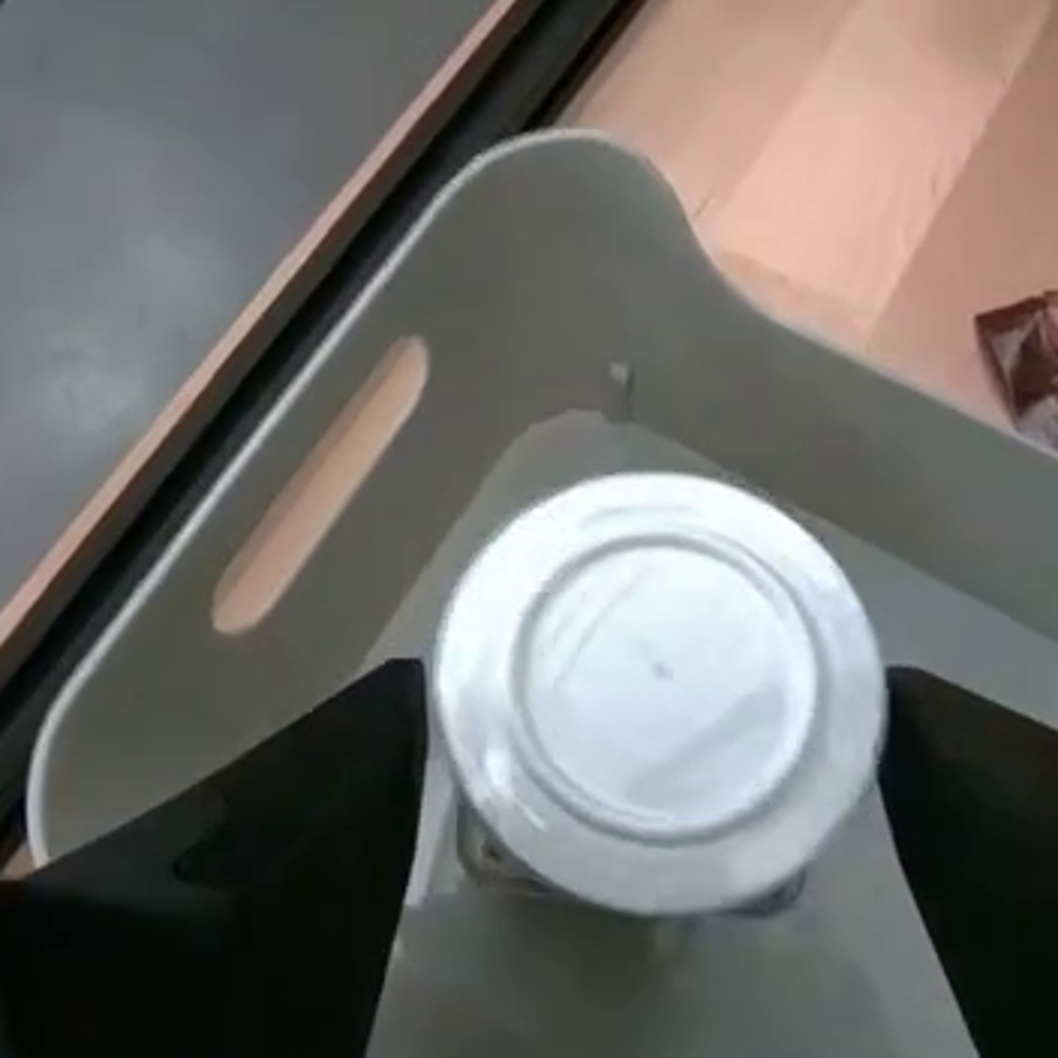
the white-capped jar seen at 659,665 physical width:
0.04 meters
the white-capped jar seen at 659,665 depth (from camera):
0.10 meters
